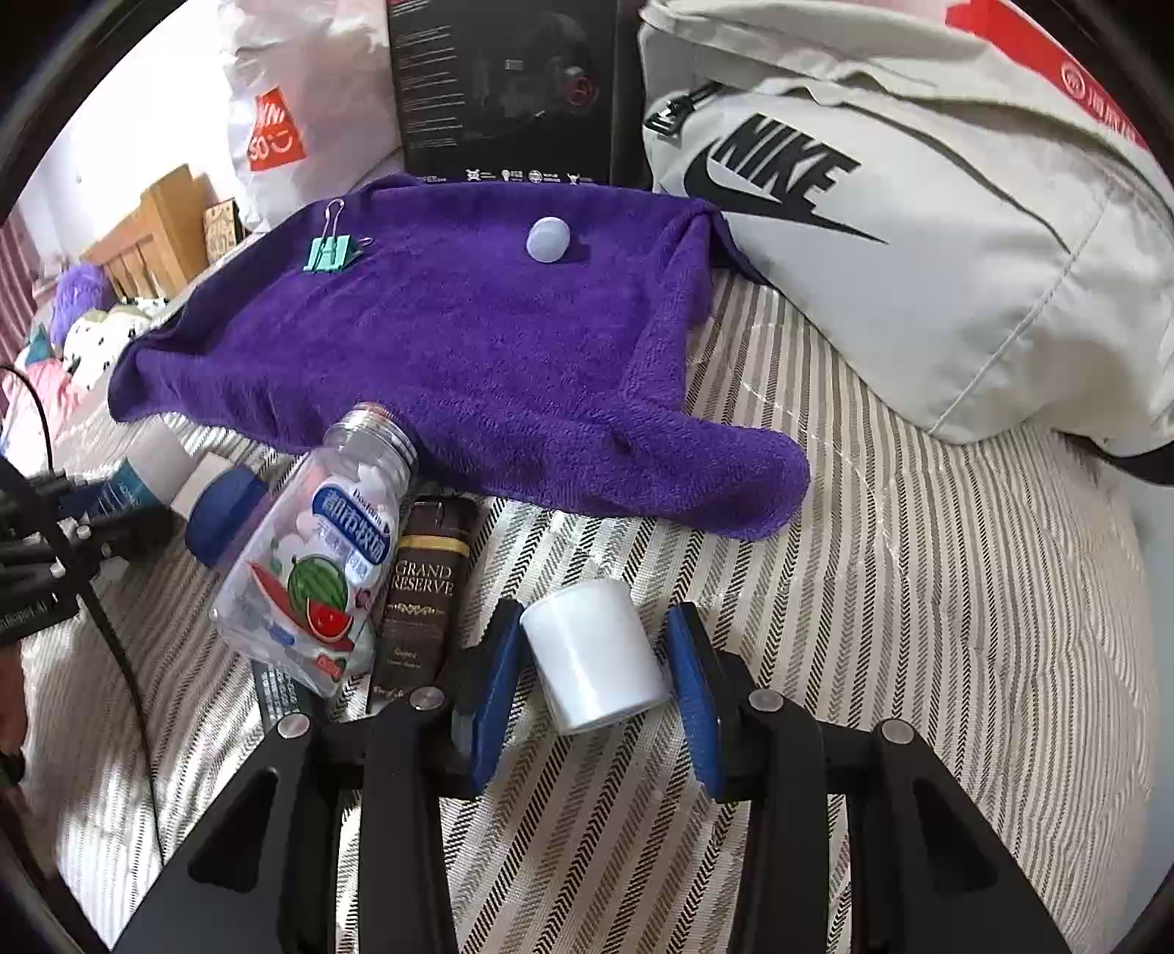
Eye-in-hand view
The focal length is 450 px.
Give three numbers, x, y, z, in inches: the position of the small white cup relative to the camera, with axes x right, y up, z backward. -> 0.0, -1.3, -3.7
